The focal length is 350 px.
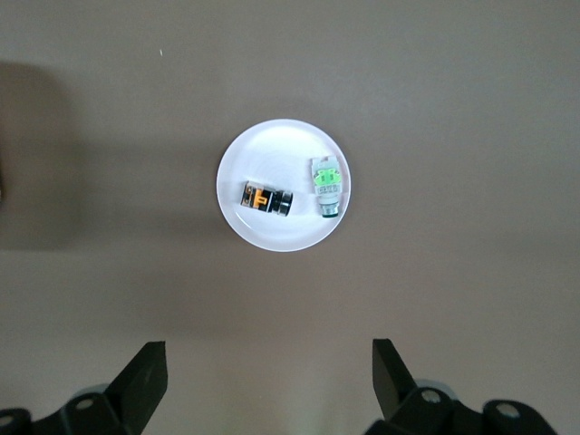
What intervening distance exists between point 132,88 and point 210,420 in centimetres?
54.4

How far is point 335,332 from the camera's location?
0.561m

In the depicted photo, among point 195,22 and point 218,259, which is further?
point 218,259

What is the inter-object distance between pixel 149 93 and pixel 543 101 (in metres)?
0.530

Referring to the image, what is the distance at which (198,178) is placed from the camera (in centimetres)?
49.0

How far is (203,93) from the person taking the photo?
0.460 meters

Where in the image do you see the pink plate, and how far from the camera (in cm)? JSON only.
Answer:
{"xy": [272, 150], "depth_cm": 47.7}

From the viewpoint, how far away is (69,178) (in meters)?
0.485

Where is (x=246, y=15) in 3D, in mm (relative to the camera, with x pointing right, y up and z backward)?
(-58, 254, -436)

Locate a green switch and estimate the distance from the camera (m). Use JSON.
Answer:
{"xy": [326, 187], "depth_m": 0.469}

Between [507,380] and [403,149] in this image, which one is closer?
[403,149]

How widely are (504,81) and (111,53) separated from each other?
1.692 ft

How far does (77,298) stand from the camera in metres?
0.534

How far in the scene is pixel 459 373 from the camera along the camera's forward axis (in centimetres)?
58.9

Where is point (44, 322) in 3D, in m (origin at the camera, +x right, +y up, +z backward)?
(-0.387, -0.162, -0.543)

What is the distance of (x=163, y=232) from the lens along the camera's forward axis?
1.671ft

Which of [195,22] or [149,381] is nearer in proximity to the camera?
[149,381]

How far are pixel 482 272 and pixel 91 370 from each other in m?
0.645

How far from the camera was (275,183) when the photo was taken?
49.0 centimetres
